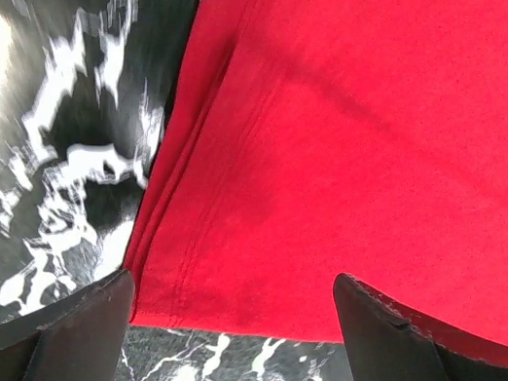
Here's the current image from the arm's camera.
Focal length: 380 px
how far ahead along the gripper direction is the red cloth at [360, 136]
About 3.2 inches
Horizontal alignment with the red cloth at [360, 136] requires moving which way, left or right?
Right
